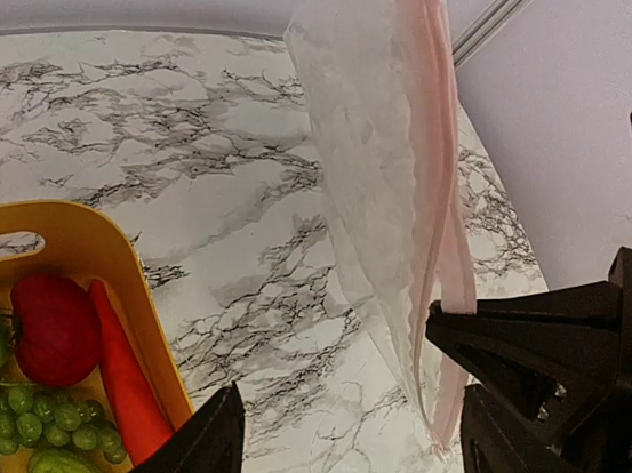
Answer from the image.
The end effector points straight at the green pepper @ (60, 456) after shifting 18.6 centimetres to the left and 12.7 centimetres down.
I need to move sideways to line up with the red fruit, and the move is 18.6 centimetres to the left.
